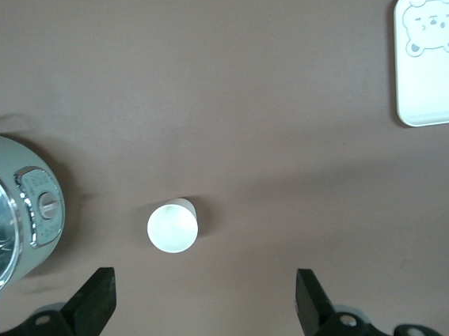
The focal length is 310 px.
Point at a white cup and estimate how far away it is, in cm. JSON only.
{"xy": [172, 227], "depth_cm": 47.8}
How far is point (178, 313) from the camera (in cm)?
58.0
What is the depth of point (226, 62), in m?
0.512
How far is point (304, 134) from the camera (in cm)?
53.2
